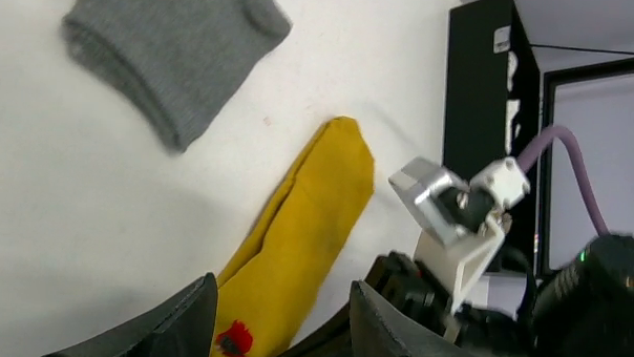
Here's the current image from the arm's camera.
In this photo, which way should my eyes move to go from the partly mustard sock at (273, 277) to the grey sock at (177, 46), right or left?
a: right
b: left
b: left
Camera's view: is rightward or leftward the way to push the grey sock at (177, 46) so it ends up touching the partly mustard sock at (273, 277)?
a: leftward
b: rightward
b: rightward
